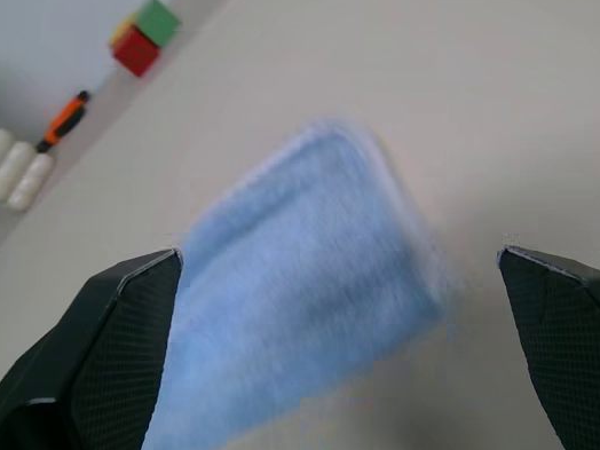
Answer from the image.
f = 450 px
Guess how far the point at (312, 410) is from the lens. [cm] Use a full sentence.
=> The estimated depth of the point at (312, 410) from the camera is 15.6 centimeters.
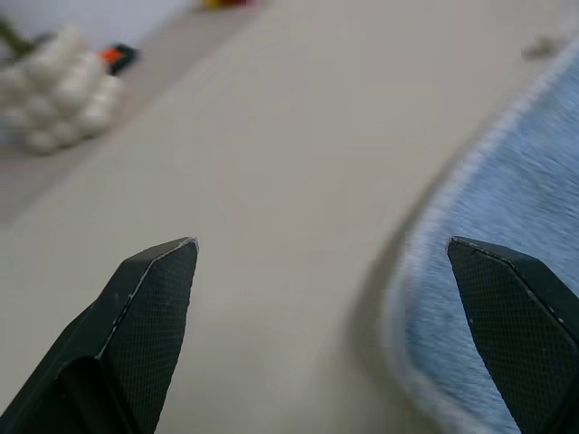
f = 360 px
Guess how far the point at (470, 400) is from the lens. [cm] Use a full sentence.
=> The estimated depth of the point at (470, 400) from the camera is 10.0 centimeters.
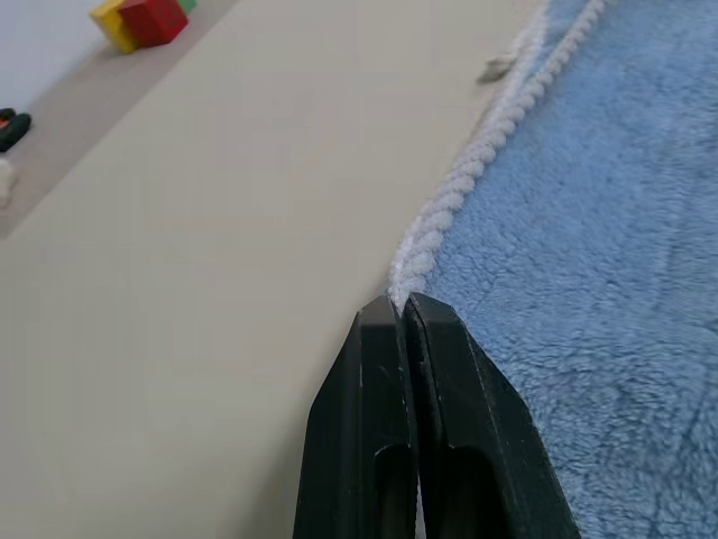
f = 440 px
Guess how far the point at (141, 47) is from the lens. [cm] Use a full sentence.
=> The estimated depth of the point at (141, 47) from the camera is 44.1 centimeters.
